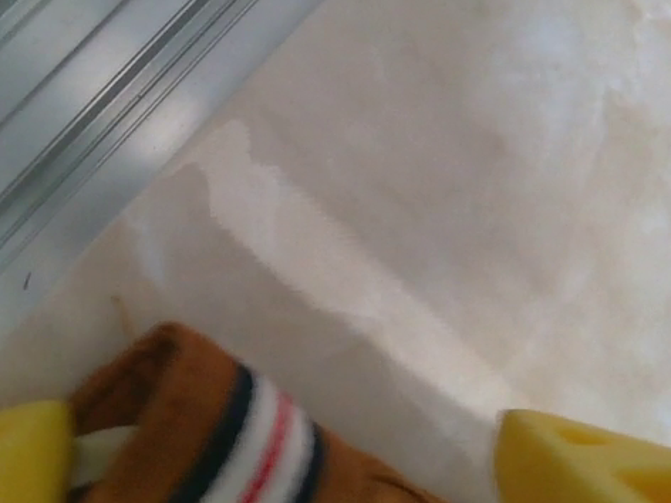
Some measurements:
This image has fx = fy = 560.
Q: The surface at (x=366, y=398) to the surface at (x=70, y=211), how far in centimetres?
A: 6.8
Q: Tell me by how much the surface at (x=474, y=408) is farther from the camera than the surface at (x=149, y=441). Answer in centimetres.
A: 4.5
Q: Estimate the distance from the camera to the surface at (x=604, y=20). Answer in centimetres.
A: 13.2
Q: When you look at this picture and think about how far things are from the camera, which would you say is nearer, the surface at (x=626, y=306) or the surface at (x=366, y=398)?
A: surface at (x=366, y=398)
Q: i need the depth for the surface at (x=168, y=138)
Answer in centimetres.
A: 10.5
